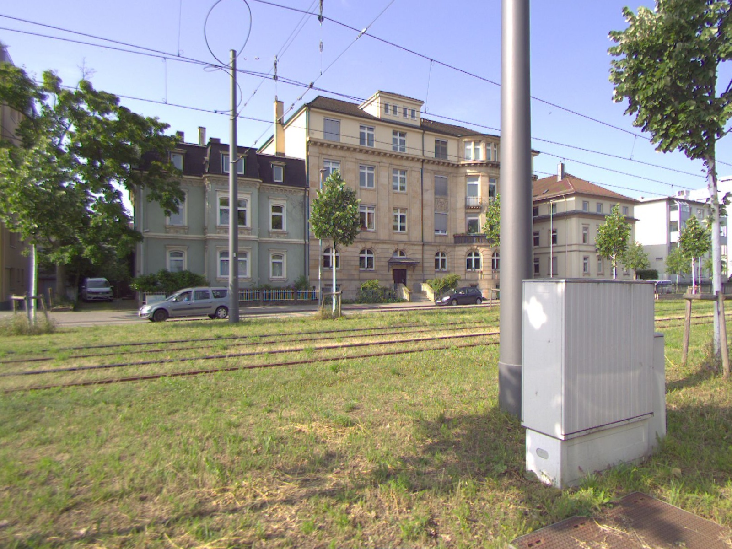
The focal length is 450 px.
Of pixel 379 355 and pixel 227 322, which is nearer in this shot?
pixel 379 355

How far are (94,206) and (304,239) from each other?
1581 cm

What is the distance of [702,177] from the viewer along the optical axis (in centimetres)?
640

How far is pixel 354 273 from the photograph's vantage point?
41194 mm

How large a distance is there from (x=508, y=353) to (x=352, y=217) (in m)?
15.0

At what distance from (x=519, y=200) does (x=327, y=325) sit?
10169 mm

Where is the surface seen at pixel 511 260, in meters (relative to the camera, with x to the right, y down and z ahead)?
(1.54, -0.14, 4.70)

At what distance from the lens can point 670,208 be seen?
65.5 m

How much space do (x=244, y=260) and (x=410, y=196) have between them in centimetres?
1755

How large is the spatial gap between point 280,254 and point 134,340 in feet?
89.6

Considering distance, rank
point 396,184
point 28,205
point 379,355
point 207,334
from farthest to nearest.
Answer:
point 396,184
point 28,205
point 207,334
point 379,355

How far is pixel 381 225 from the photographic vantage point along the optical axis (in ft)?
140

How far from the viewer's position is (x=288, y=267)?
3833cm

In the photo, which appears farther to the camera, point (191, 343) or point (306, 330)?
point (306, 330)

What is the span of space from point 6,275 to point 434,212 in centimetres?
3487

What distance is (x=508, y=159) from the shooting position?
15.5 feet

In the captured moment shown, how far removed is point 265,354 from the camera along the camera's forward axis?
8934 millimetres

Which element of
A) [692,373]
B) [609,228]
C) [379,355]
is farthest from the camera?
[609,228]

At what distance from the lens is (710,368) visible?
614 centimetres

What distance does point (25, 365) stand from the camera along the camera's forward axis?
316 inches

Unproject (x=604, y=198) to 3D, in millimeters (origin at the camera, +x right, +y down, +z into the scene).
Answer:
(31801, -9739, 58902)

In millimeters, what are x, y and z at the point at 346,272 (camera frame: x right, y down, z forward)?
(-1784, -132, 40827)

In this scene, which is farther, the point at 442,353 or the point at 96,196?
the point at 96,196
